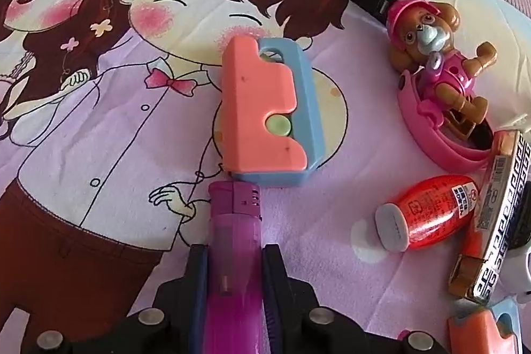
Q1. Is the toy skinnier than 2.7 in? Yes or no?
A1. yes

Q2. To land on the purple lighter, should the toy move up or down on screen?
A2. down

